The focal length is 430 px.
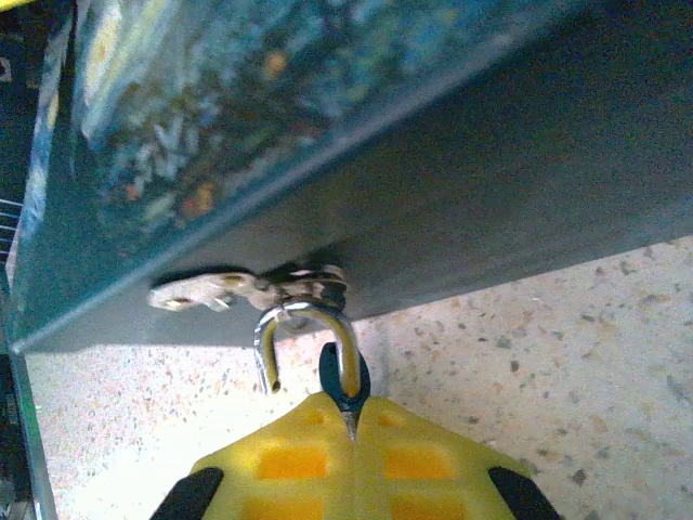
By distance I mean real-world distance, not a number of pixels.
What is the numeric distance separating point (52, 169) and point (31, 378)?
1.150 feet

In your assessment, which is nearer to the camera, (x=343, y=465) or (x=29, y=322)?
(x=343, y=465)

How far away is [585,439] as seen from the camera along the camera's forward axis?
84 millimetres

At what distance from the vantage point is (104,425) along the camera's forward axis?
0.25 metres

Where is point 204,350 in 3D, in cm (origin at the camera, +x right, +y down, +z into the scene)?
(-6.3, 3.8, 18.5)

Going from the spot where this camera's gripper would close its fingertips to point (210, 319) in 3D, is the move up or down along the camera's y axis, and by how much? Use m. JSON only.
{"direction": "up", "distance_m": 0.023}

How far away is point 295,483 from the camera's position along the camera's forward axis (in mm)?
60

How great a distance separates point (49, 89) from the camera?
127 mm

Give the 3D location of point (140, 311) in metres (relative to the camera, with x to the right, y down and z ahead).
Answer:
(-0.041, 0.009, 0.083)

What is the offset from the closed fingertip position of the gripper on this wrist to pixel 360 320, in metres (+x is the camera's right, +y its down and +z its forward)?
(0.002, -0.018, 0.034)

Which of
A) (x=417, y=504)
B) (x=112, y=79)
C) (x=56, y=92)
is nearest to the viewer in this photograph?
(x=417, y=504)

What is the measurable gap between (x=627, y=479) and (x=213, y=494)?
0.07m

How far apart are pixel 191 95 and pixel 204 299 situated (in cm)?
3.5

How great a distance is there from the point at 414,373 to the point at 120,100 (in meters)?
0.09

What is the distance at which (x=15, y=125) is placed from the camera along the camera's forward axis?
0.56 meters

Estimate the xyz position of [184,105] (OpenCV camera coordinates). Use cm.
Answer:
(-2.4, -2.4, 6.3)

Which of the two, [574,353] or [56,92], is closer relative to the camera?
[574,353]

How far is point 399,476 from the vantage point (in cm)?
7.2

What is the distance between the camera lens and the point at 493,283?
9.8 cm

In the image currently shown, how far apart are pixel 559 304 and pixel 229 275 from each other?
69 millimetres

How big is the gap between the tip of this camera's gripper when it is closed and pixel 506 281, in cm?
4.7

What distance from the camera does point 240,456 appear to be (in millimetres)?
68

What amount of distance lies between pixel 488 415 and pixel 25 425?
16.37 inches

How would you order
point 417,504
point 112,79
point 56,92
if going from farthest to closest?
1. point 56,92
2. point 112,79
3. point 417,504

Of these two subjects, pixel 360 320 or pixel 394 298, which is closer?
pixel 394 298

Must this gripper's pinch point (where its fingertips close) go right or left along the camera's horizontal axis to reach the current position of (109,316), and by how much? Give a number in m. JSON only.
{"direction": "left", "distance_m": 0.050}

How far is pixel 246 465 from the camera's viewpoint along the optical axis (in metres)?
0.07
